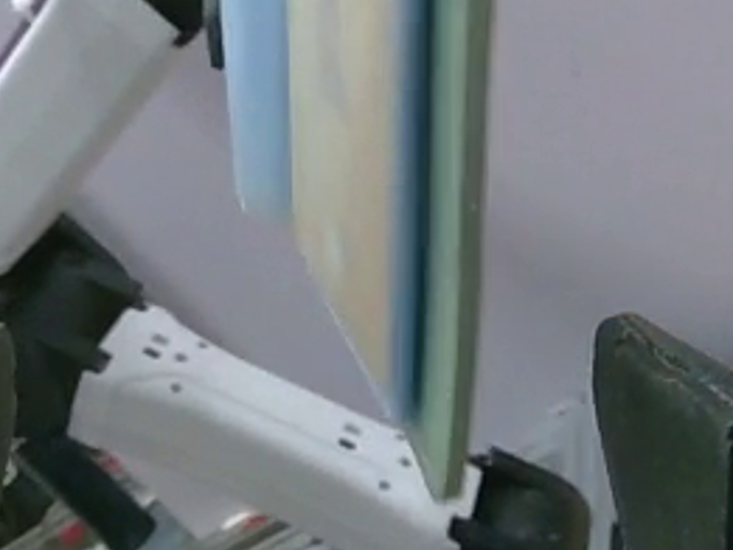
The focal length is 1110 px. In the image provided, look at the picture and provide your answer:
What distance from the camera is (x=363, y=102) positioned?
14.0cm

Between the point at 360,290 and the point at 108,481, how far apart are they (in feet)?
4.309

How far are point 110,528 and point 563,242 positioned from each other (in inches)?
33.57

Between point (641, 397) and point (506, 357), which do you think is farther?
point (506, 357)

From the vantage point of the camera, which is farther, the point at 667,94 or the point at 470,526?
the point at 667,94

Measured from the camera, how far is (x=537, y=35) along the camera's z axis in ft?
2.355

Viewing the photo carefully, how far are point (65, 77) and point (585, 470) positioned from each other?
494 millimetres

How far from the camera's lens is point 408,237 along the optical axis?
0.445ft

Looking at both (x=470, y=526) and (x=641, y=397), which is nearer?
(x=641, y=397)

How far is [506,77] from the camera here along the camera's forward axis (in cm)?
73.6

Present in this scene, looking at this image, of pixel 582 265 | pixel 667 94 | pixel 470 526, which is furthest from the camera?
pixel 582 265

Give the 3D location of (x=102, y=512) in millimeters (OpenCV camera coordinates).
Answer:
(-337, 301, 1403)

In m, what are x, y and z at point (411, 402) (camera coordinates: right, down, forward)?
(0.006, 0.017, 0.147)

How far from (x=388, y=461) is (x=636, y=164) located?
323 millimetres

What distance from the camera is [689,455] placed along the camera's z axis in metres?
0.112

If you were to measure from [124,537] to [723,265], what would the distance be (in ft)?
3.015

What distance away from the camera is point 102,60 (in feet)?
1.423

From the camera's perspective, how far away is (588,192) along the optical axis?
0.767m

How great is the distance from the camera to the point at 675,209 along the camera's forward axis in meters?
0.762

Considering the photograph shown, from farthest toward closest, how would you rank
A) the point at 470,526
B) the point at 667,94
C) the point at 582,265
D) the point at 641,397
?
the point at 582,265
the point at 667,94
the point at 470,526
the point at 641,397

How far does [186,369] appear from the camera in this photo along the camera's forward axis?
52.3 cm

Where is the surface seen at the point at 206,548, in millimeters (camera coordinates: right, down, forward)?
(-173, 293, 1191)

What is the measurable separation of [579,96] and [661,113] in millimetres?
54
